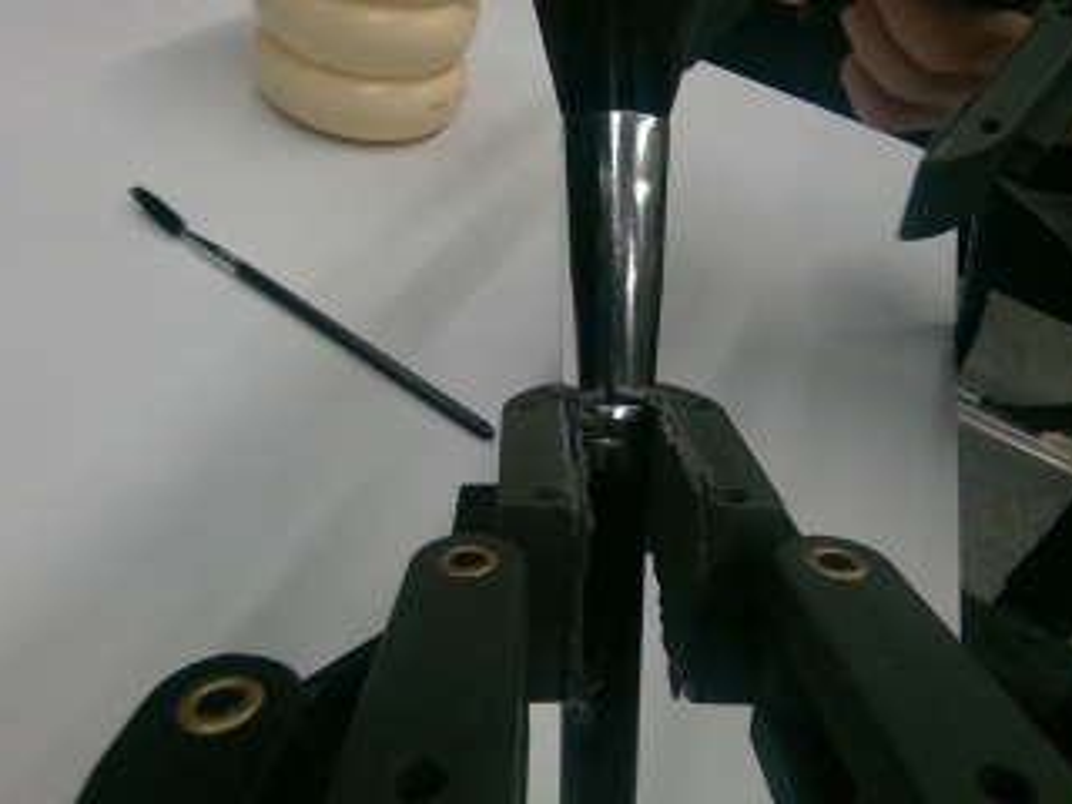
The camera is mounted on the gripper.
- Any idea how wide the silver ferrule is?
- 0.4 in
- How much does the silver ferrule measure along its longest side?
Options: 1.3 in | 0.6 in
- 1.3 in
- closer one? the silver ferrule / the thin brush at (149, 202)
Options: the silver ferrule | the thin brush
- the silver ferrule
